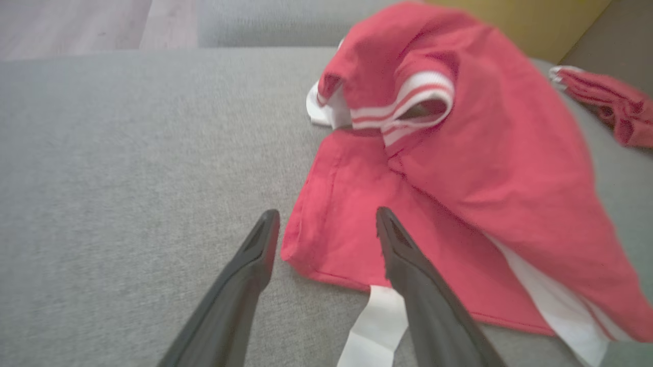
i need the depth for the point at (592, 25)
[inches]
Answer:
About 22.6 inches.
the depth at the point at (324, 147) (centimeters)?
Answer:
About 17.6 centimeters.
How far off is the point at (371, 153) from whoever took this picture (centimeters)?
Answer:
About 17.8 centimeters.
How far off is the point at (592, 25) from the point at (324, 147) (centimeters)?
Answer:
About 87.3 centimeters.
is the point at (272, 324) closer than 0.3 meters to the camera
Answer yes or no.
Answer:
Yes.
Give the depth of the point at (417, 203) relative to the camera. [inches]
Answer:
About 6.7 inches.
